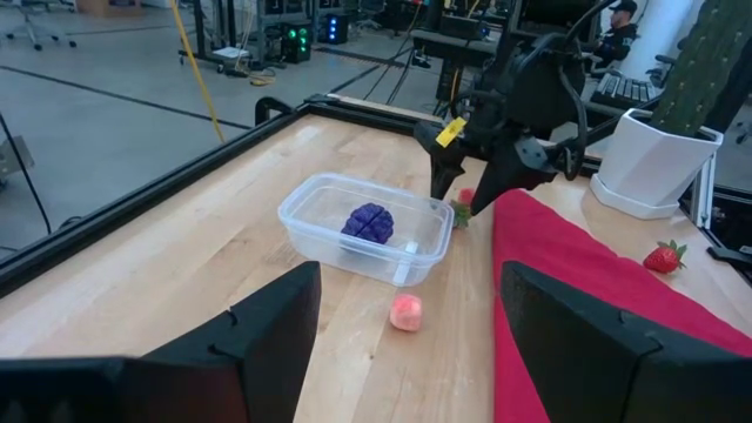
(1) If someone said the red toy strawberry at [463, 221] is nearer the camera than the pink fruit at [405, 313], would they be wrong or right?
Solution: wrong
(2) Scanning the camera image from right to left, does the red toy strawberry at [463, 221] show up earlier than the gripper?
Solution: yes
